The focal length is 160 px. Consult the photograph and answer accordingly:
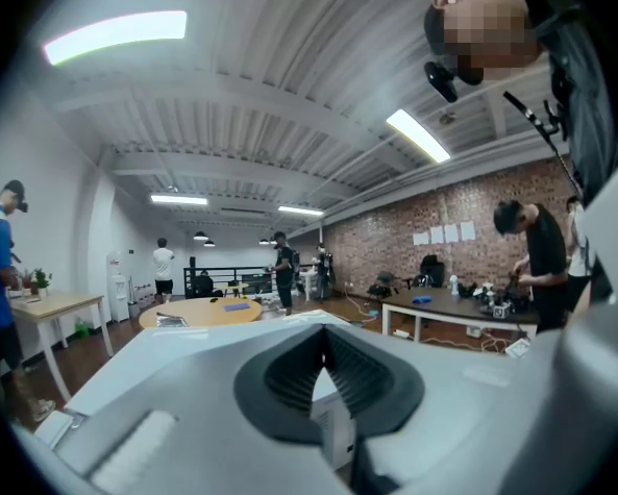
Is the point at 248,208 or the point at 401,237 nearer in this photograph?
the point at 401,237

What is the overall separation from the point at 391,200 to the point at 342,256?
2060 mm

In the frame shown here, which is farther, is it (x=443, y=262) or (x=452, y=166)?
(x=443, y=262)

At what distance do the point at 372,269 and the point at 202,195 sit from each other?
4.677m

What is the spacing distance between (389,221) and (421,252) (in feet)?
3.220

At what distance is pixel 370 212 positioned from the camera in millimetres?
3555

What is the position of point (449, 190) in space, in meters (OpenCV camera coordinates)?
(2.381, -0.986, 1.985)

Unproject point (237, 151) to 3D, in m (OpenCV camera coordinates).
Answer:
(-1.183, -1.554, 2.192)

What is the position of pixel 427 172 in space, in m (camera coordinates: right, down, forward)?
(1.957, -1.257, 2.034)

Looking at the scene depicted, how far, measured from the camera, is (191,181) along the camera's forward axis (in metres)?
2.860

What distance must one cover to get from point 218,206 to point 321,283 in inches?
140.49

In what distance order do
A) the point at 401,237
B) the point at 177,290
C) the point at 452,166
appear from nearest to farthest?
the point at 452,166, the point at 401,237, the point at 177,290

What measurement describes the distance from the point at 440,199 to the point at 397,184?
2.791ft

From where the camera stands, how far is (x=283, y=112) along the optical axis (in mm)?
1265

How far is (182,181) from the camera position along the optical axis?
2774 mm

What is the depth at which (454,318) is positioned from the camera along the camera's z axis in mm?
701

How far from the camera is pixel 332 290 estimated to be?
15.395 feet

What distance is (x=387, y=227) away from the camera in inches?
124.21

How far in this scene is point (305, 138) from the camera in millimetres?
2020

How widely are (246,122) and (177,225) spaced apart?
4.429m

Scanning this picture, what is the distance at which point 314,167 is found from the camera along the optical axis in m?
2.804

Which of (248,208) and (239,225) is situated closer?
(248,208)

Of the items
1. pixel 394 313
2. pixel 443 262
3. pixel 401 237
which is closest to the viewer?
pixel 443 262
